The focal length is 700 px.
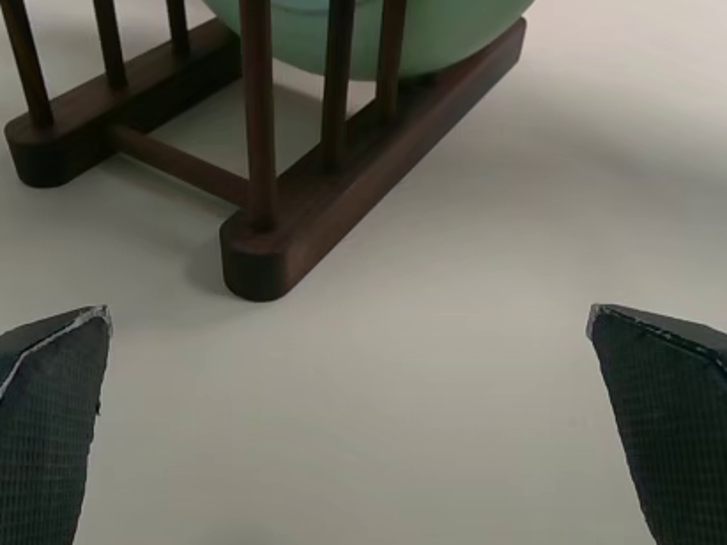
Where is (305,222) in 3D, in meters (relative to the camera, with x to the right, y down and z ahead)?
(-0.019, -0.016, 0.222)

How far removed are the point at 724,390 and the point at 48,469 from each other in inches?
2.87

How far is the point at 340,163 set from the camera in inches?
9.52

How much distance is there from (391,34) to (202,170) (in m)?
0.08

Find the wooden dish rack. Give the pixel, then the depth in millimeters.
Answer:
(303, 204), 229 millimeters

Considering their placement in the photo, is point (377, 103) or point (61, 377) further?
point (377, 103)

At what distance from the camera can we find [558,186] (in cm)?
27.4

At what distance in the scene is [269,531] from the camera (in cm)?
15.4

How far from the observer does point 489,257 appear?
24.0 cm

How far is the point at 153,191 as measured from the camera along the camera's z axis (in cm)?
25.5

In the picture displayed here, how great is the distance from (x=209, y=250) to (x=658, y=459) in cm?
17.1

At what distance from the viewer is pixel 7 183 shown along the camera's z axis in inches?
9.90

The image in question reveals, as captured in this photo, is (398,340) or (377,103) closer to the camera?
(398,340)

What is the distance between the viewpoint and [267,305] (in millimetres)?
216

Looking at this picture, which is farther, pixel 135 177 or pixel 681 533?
pixel 135 177

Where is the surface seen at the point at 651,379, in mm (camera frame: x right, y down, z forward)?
(36, 13, 91)

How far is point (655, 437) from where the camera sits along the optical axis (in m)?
0.09

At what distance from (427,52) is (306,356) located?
0.13 metres
